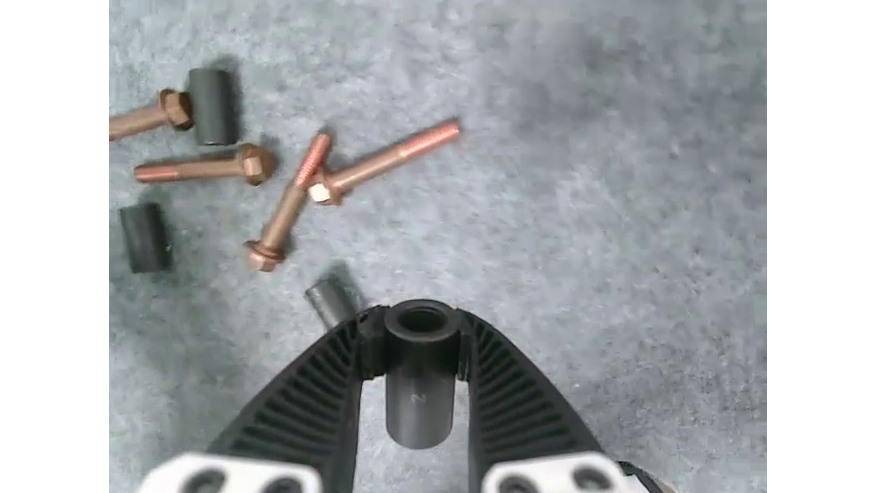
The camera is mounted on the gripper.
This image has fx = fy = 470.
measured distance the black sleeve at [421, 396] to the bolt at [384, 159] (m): 0.13
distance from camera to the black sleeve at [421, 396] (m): 0.12
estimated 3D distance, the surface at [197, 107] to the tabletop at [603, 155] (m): 0.19
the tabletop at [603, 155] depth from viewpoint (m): 0.22
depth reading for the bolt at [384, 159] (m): 0.22
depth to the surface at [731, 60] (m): 0.20
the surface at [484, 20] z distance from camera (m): 0.21
